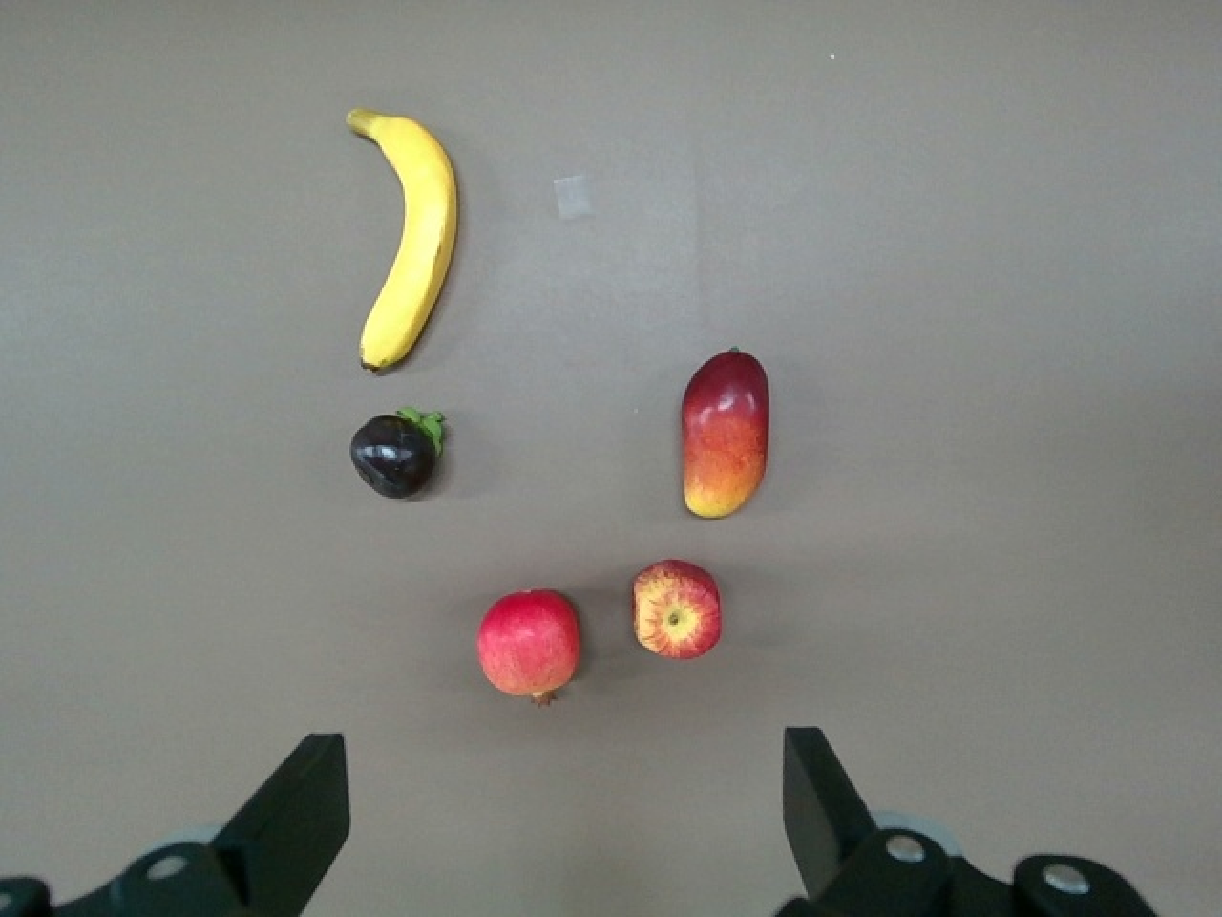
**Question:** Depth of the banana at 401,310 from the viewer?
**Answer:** It's roughly 53.3 centimeters from the lens.

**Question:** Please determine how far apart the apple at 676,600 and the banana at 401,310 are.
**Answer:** I'd say 28.6 centimeters.

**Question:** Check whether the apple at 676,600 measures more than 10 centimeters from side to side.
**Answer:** no

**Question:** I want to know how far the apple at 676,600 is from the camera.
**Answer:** That's 52.2 centimeters.

